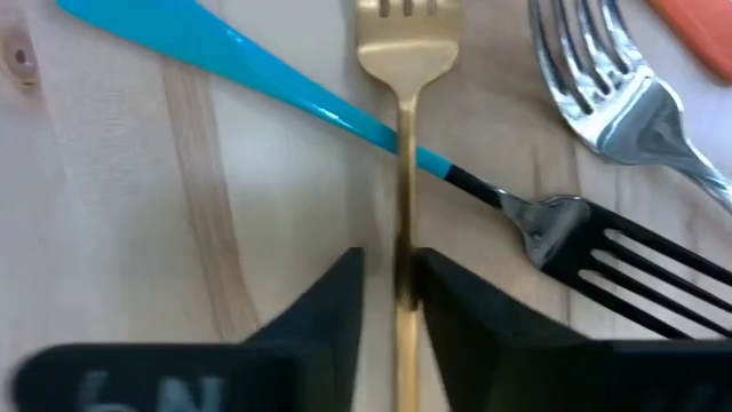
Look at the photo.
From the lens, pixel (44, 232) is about 10.0 cm away.
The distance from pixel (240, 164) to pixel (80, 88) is 4.4 cm.
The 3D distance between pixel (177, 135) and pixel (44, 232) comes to 4.6 cm.
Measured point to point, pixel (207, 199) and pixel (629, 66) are 11.9 cm apart.
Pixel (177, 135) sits 9.8 cm from the camera.
